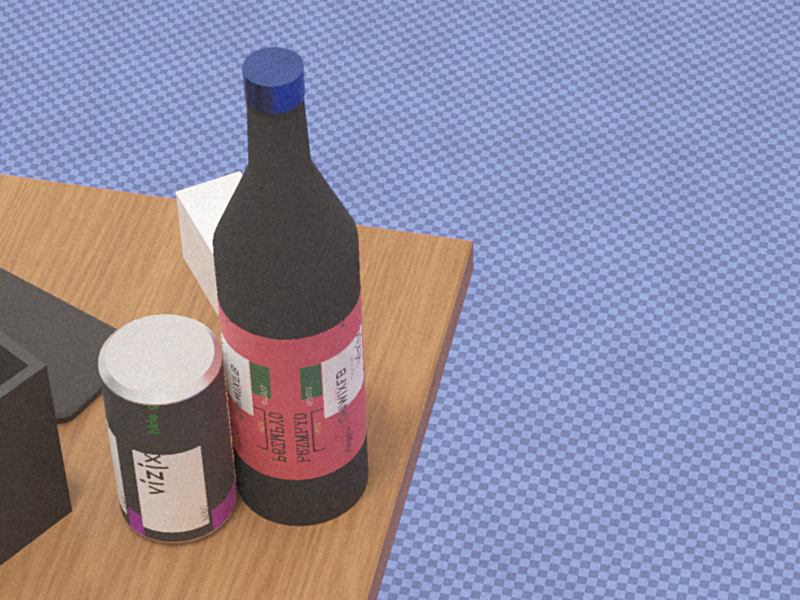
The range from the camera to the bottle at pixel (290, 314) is 1.24 meters.
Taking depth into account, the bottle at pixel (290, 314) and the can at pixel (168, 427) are 0.10 meters apart.
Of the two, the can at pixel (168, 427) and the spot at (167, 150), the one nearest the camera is the can at pixel (168, 427).
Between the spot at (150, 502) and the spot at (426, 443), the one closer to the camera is the spot at (150, 502).
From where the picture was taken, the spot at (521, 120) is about 2.75 meters away.
